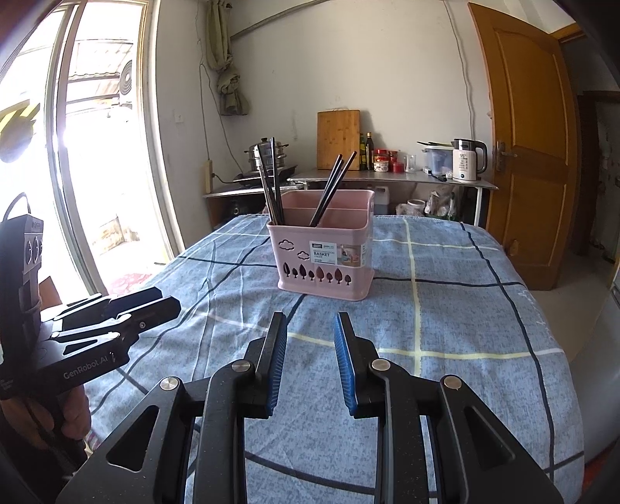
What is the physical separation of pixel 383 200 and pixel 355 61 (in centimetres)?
104.7

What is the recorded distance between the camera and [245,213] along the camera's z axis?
1606 mm

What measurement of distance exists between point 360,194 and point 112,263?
132.67 inches

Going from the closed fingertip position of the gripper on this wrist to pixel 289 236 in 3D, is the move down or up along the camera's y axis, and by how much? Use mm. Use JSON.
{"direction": "up", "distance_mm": 70}

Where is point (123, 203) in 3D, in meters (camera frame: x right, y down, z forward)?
(-2.768, -0.851, 2.713)

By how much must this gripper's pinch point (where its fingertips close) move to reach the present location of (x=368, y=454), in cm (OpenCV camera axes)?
(4.8, 12.3, 1.5)

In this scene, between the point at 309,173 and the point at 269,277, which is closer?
the point at 269,277

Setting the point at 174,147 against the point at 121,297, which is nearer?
the point at 121,297

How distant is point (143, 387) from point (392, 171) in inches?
62.99

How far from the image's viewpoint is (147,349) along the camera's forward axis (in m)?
0.264

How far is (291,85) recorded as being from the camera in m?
1.419

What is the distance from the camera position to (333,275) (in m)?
0.339

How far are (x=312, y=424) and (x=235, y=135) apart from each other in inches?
78.11

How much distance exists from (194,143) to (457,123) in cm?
178.6

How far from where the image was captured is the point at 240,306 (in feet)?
1.133

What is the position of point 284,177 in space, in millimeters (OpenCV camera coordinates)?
(-158, -544, 1493)

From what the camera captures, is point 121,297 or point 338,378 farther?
point 338,378

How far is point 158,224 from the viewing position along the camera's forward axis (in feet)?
4.399

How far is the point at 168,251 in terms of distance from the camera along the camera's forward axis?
1.425 metres

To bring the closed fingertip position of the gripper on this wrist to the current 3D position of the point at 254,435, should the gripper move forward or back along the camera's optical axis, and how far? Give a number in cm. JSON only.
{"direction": "forward", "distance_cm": 4.1}

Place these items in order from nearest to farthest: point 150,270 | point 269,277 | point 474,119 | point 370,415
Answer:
1. point 370,415
2. point 269,277
3. point 474,119
4. point 150,270

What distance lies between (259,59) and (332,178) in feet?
6.230

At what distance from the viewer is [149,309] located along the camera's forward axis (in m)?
0.143

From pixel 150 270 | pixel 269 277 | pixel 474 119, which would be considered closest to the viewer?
pixel 269 277

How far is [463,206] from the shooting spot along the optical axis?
134.9cm

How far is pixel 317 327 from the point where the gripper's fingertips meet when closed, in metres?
0.173

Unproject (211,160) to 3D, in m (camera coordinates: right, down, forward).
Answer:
(-0.695, -0.717, 1.503)
